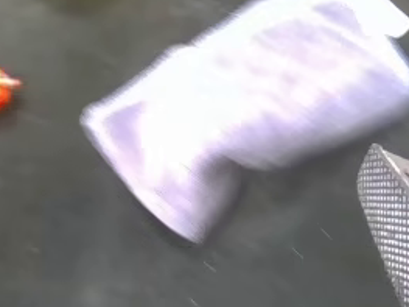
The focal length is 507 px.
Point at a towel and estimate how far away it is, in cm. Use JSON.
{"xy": [268, 95], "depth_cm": 25.6}
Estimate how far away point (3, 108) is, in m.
0.32
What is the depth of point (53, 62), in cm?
32.5
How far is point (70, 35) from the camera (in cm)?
32.9
